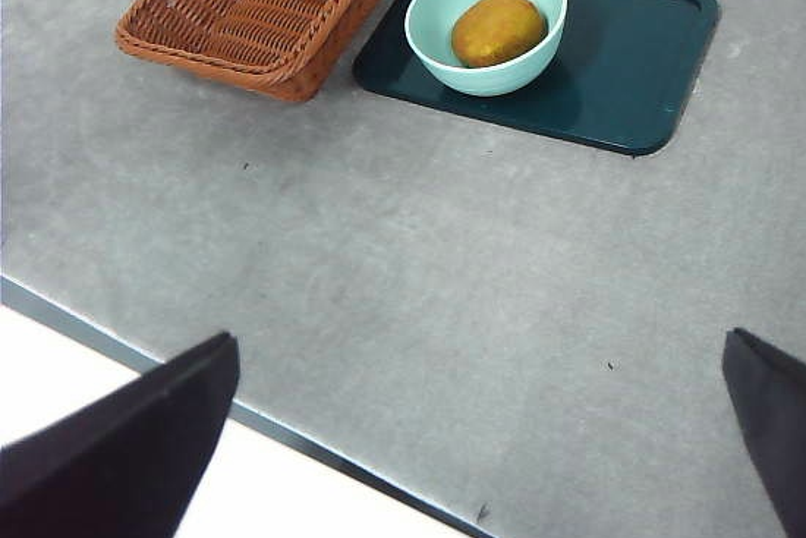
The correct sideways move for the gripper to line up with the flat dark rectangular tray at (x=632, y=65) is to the right.
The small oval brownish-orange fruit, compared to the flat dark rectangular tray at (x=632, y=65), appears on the left side in the image.
